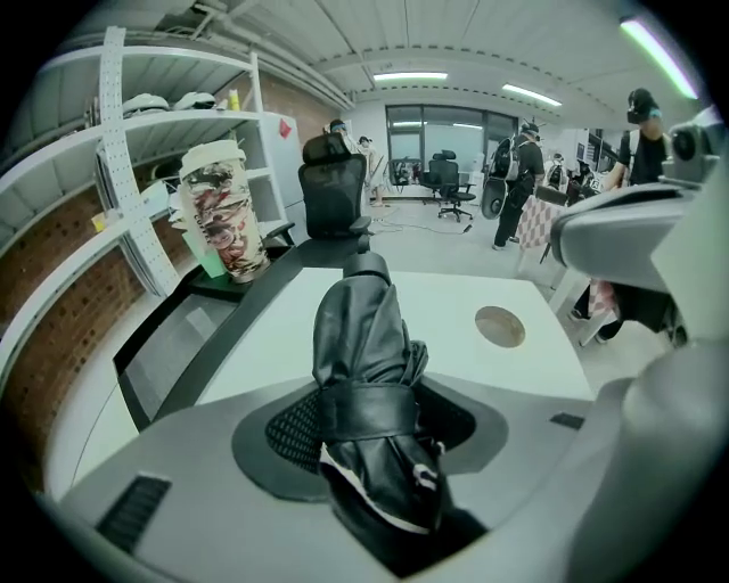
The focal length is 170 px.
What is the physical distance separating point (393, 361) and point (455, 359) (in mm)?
96

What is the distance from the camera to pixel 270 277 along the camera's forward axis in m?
0.214

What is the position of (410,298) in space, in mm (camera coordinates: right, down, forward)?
(54, 11, 205)

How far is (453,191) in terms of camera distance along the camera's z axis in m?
2.665

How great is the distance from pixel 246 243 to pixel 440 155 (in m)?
3.966

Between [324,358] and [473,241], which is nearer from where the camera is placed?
[324,358]

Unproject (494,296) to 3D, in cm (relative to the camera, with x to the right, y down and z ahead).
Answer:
(16.6, 0.9, 19.2)

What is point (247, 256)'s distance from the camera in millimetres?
208

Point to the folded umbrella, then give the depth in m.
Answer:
[362,343], 0.077 m

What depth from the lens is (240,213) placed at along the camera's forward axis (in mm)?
180

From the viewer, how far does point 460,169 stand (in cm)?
359.0

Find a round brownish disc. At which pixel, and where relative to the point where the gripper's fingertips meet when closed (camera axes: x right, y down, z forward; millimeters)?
(500, 327), offset (151, -9, 62)

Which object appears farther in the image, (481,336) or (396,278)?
(396,278)

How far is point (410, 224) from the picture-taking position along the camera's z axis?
2703mm

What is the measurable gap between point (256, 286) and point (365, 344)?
0.586 feet

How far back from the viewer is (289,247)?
262 mm

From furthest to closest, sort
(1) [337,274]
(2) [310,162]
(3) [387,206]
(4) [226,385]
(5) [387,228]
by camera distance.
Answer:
(3) [387,206] → (5) [387,228] → (2) [310,162] → (1) [337,274] → (4) [226,385]

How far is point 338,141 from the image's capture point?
2.839 feet

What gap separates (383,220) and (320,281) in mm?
3002
